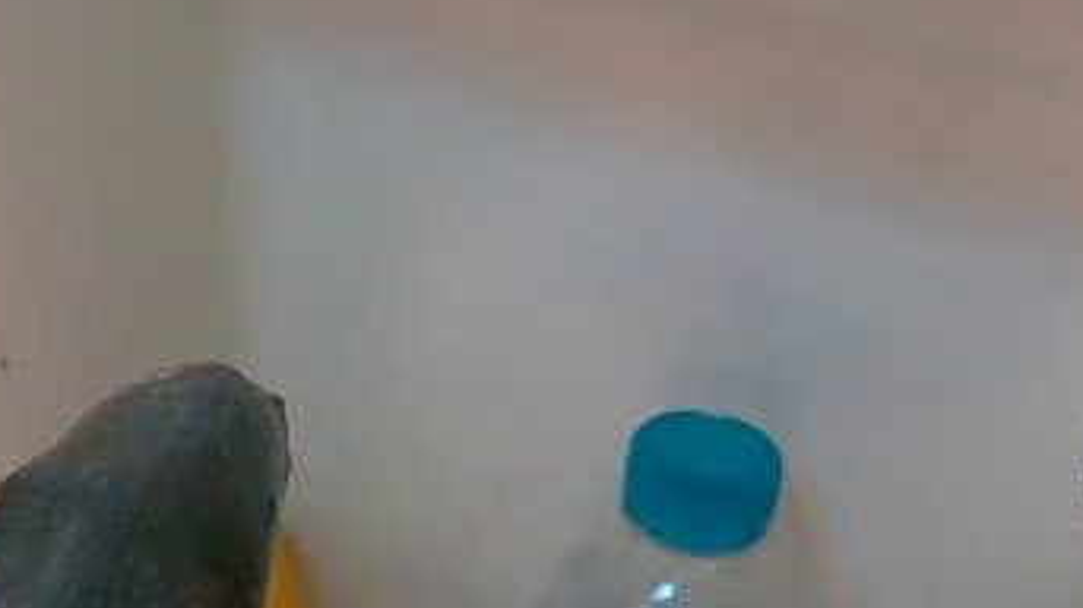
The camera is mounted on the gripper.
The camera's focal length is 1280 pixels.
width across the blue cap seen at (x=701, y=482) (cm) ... 2.9
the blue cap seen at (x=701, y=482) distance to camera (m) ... 0.239
